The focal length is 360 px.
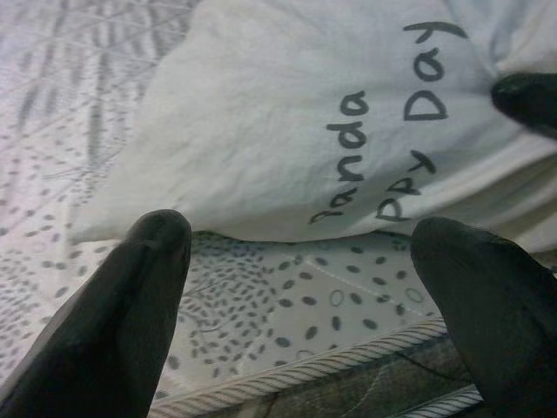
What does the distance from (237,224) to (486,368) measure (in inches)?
6.52

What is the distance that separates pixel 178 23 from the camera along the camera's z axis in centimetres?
54.1

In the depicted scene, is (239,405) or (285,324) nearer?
(239,405)

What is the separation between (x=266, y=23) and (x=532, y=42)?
0.479ft

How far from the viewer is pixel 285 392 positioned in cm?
18.9

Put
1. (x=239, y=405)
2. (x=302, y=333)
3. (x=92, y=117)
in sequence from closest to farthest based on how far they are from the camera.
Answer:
1. (x=239, y=405)
2. (x=302, y=333)
3. (x=92, y=117)

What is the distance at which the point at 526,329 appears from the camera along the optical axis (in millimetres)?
60

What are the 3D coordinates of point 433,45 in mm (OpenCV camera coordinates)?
(82, -89, 191)

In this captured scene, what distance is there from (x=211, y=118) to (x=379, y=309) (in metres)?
0.152

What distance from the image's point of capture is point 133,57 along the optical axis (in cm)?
46.2

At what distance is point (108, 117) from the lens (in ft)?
1.184

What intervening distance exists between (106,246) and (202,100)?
12.3cm

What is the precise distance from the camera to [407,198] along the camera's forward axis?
0.208m

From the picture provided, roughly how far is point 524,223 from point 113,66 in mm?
464

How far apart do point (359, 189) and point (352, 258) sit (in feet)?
0.174

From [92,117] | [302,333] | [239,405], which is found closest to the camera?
[239,405]

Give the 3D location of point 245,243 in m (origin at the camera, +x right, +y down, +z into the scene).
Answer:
(-0.025, 0.024, 0.247)

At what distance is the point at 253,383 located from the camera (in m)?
0.184

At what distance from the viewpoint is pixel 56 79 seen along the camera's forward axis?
1.379 ft

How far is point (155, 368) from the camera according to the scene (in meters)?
0.078

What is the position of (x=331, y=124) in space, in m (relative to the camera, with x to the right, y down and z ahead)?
(0.027, -0.046, 0.194)

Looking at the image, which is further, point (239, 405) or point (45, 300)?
point (45, 300)
